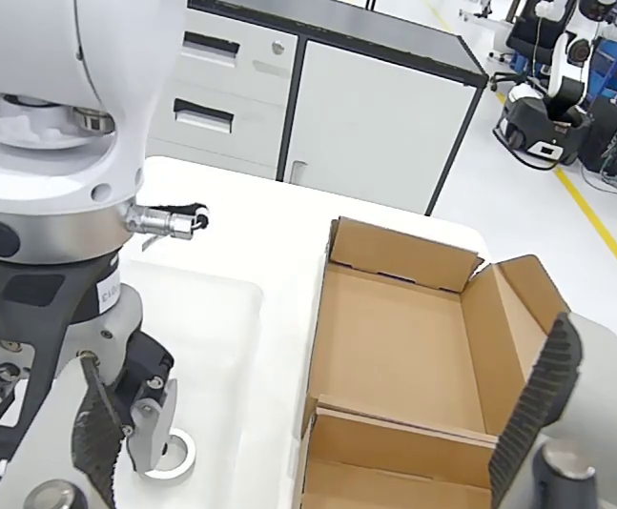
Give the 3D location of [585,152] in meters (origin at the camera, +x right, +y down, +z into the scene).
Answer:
(2.143, -0.809, 3.594)

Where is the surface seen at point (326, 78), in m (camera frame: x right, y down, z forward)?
(0.030, -0.354, 1.001)

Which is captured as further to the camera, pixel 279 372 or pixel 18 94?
pixel 279 372

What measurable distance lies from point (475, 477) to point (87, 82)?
0.425 meters

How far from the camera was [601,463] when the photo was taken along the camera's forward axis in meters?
0.074

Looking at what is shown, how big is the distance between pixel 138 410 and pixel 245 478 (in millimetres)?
166

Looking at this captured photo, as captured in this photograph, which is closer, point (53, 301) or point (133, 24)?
point (133, 24)

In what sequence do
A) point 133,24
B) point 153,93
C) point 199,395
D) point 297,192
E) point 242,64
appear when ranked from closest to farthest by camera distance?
1. point 133,24
2. point 153,93
3. point 199,395
4. point 297,192
5. point 242,64

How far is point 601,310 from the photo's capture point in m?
2.095

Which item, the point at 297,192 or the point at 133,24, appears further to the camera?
the point at 297,192

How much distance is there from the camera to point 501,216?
2653 millimetres

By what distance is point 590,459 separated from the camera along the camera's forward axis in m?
0.073

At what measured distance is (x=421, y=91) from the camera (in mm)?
986

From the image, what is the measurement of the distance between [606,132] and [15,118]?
4.163 meters

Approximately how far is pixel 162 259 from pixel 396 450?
1.237 feet

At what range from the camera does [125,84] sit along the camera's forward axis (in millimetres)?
166

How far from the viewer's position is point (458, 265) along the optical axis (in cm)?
65.0

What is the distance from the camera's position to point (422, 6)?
5357 millimetres

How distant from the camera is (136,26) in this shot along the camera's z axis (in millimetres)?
160

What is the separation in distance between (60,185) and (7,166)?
21 mm

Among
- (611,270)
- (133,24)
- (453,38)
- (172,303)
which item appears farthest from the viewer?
(611,270)

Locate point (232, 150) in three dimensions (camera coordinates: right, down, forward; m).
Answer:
(-0.181, -0.232, 1.108)

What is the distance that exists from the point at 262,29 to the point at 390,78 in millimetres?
266
